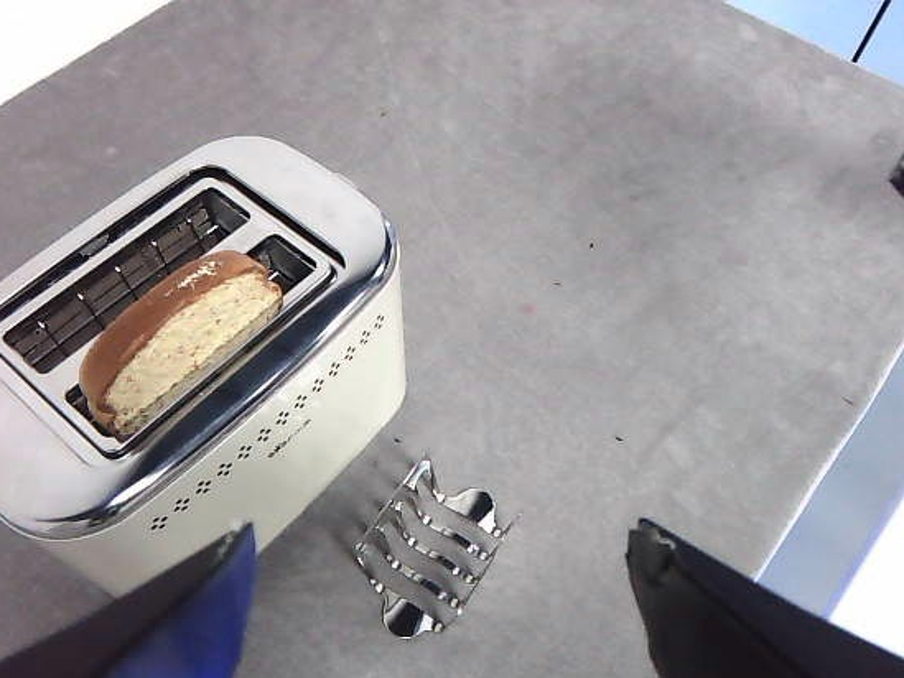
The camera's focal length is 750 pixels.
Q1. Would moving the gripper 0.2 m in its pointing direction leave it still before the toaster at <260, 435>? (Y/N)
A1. Y

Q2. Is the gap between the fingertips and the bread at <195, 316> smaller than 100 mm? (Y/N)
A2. N

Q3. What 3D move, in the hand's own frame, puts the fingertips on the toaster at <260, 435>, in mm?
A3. Left 96 mm; down 86 mm; forward 247 mm

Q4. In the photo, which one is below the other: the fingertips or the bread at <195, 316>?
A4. The fingertips

